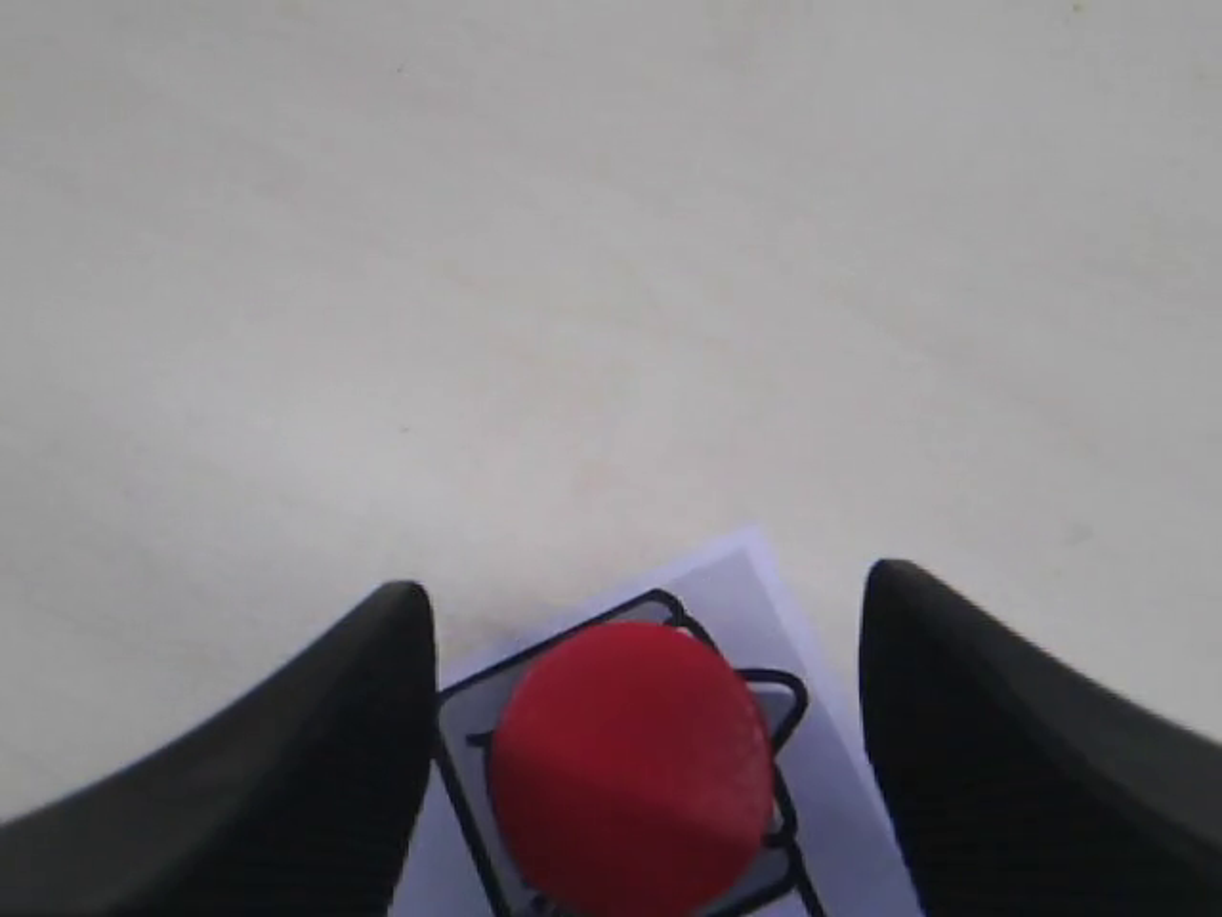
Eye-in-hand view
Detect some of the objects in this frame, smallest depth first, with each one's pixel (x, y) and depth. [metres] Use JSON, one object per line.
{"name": "red ball", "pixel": [631, 768], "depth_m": 0.111}
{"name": "white card with black outline", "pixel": [829, 849], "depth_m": 0.160}

